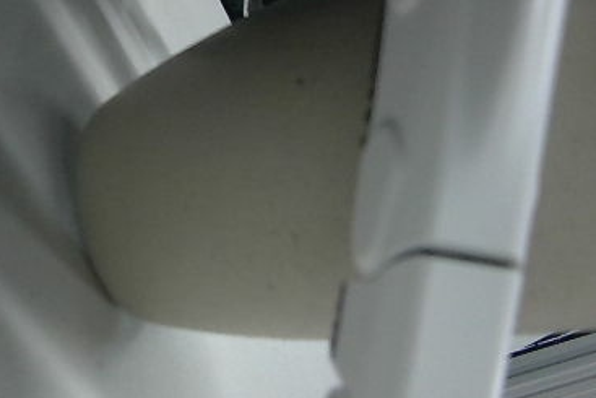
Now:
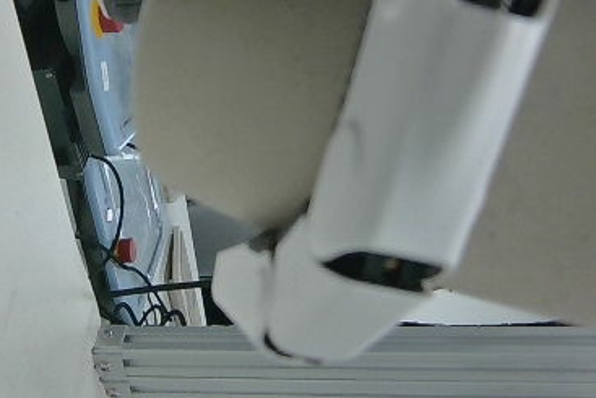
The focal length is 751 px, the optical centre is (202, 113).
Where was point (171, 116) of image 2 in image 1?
moved
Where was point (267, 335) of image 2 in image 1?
on the gripper
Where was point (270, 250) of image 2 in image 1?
on the gripper
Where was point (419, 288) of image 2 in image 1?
on the gripper
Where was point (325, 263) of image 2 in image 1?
on the gripper
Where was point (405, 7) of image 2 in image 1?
moved
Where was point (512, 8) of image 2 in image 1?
on the gripper
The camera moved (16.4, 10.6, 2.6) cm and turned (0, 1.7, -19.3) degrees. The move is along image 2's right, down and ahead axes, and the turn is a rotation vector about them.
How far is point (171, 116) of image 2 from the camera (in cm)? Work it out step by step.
Match in image 1: it moved, so can't triangulate
Depth by eye ≈ 10.8 cm
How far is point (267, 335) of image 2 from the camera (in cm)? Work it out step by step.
Match in image 1: it moves with the camera, so can't triangulate
Depth by eye ≈ 11.1 cm
